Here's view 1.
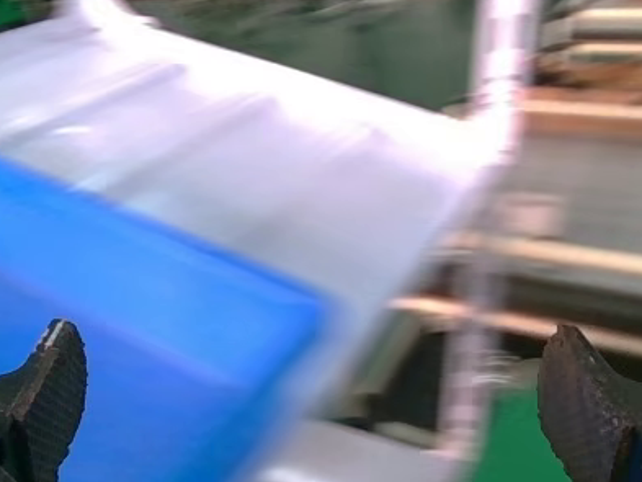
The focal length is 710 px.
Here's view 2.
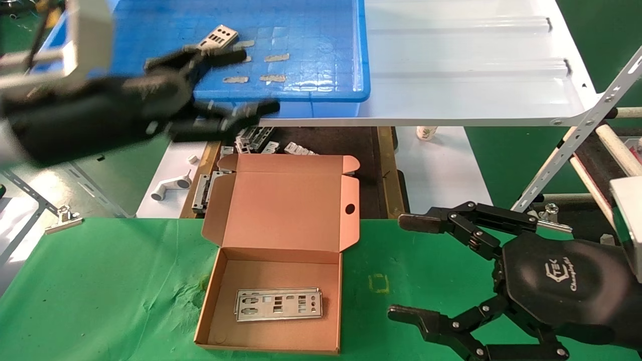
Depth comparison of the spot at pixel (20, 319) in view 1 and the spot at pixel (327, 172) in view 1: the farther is the spot at pixel (327, 172) in view 1.
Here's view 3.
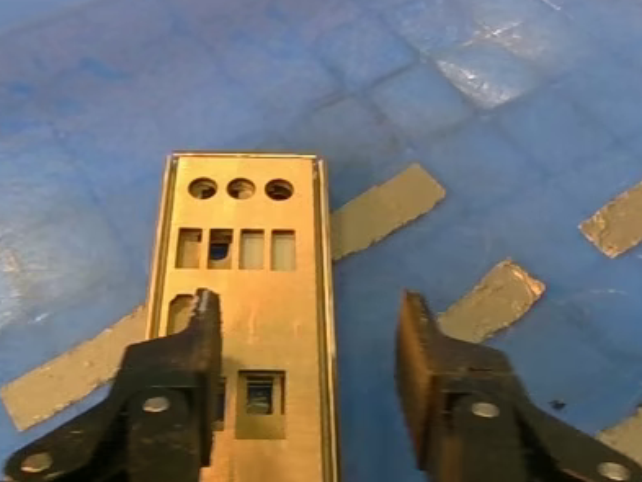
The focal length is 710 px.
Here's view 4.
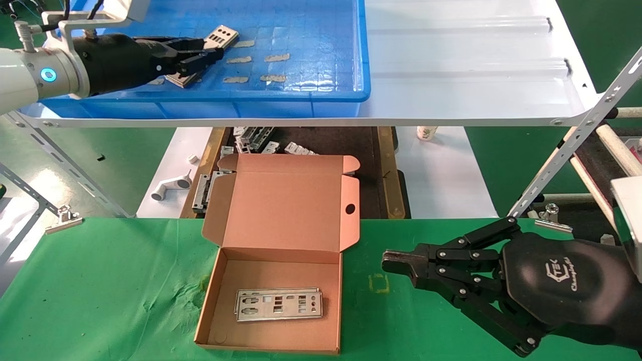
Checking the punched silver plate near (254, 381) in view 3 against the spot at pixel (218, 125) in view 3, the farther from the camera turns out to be the spot at pixel (218, 125) in view 3.
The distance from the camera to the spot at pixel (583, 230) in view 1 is 1031 millimeters.
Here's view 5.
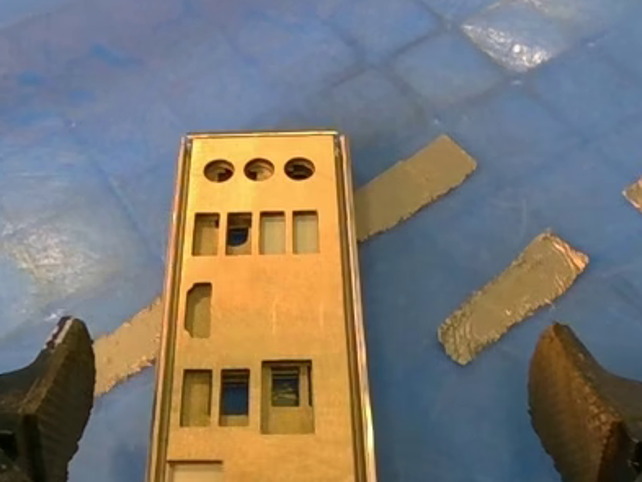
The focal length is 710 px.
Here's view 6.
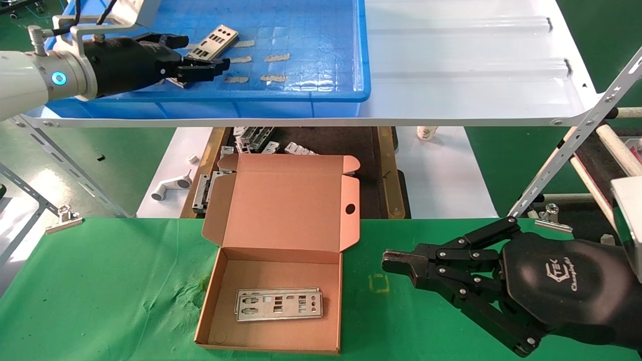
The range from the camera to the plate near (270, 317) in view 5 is 166 millimeters.
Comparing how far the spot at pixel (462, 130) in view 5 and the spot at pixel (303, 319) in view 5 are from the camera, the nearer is the spot at pixel (303, 319) in view 5.
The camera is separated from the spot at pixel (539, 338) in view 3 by 192 millimeters.
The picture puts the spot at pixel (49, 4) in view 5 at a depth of 266 millimeters.
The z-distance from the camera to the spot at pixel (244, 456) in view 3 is 155 millimeters.
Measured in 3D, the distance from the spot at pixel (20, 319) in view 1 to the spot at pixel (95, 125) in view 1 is 305 millimeters.
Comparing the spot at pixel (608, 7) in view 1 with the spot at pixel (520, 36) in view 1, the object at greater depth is the spot at pixel (608, 7) in view 1.
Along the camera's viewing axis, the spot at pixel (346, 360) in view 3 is 186 millimeters out.
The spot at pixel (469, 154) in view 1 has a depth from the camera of 617 millimeters.
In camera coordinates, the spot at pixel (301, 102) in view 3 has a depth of 249 millimeters.
